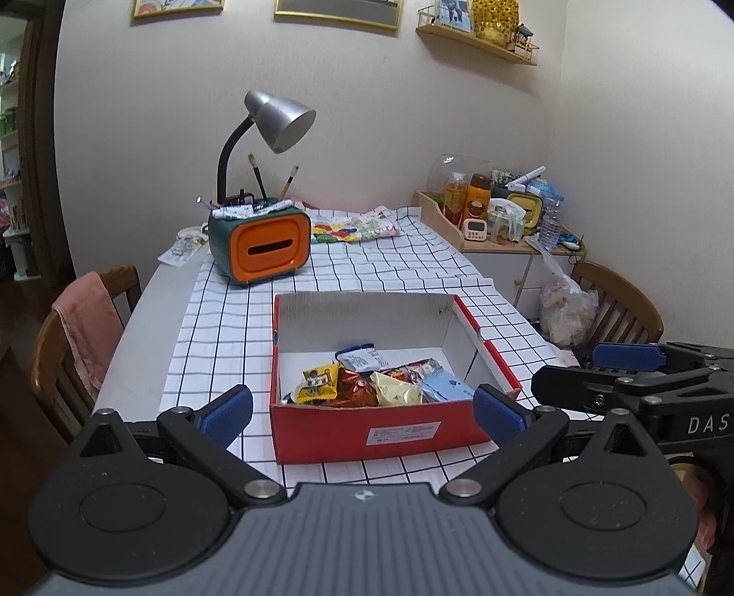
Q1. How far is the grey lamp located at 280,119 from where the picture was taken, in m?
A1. 0.675 m

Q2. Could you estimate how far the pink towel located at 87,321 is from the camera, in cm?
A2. 55.7 cm

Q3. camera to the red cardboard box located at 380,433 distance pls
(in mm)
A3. 350 mm

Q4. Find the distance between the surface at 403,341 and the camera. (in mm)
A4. 566 mm

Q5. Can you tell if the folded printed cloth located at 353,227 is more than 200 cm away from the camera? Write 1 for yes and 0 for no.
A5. 0

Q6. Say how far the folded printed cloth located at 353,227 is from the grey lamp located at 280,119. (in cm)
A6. 39.5 cm

